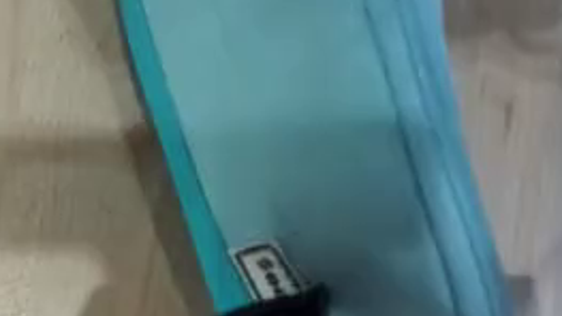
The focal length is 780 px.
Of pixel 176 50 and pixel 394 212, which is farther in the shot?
pixel 176 50

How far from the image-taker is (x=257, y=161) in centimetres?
21.4

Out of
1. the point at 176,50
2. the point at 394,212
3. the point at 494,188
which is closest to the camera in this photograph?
the point at 394,212

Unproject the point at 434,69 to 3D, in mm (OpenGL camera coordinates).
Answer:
(38, 21, -193)

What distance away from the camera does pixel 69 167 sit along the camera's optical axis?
0.244m

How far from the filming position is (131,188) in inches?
9.76

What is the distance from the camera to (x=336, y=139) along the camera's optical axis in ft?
0.661

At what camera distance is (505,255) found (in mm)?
279

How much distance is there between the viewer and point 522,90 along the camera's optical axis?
29.0 centimetres

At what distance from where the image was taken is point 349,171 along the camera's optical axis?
7.85 inches

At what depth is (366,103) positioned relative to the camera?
19.8cm

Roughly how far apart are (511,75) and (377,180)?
0.387ft

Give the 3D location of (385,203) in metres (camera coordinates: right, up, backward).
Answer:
(0.026, -0.012, -0.194)

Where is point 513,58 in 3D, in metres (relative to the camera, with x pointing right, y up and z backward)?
(0.086, 0.036, -0.291)

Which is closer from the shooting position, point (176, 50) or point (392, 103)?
point (392, 103)

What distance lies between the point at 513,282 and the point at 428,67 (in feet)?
0.392

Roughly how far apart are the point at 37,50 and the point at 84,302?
0.079 m

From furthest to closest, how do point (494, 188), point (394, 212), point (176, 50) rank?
1. point (494, 188)
2. point (176, 50)
3. point (394, 212)

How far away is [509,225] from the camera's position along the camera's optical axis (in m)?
0.281

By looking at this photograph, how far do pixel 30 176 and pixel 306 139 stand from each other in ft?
0.298

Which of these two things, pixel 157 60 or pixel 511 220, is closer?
pixel 157 60

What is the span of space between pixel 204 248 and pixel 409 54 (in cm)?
8.9
